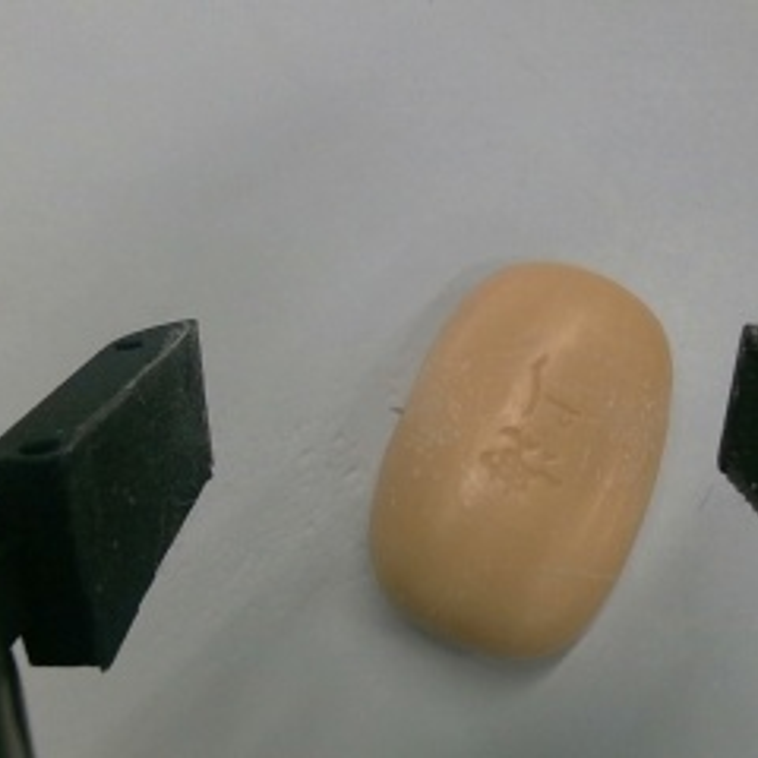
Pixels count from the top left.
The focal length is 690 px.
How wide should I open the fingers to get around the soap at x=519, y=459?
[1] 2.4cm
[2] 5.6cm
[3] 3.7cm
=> 2
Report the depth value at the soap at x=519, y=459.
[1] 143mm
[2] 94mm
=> 1
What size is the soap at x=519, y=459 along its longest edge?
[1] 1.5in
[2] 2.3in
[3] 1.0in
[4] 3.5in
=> 4
